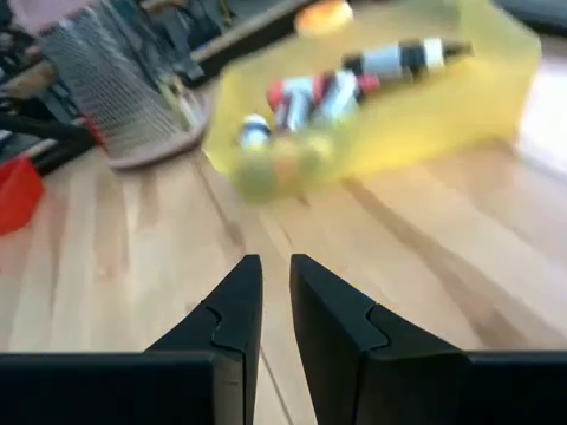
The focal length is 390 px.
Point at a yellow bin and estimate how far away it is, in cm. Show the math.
Pixel: (417, 119)
Endpoints: (211, 127), (540, 48)
Size in pixels = √((540 − 211)² + (127 − 48)²) = 338 px
True size ≈ 26.5 cm
Depth = focal length × true size ÷ size in pixels = 390 × 26.5 ÷ 338 = 30.6 cm
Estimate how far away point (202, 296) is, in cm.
30.9
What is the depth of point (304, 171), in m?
0.336
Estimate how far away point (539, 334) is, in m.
0.195
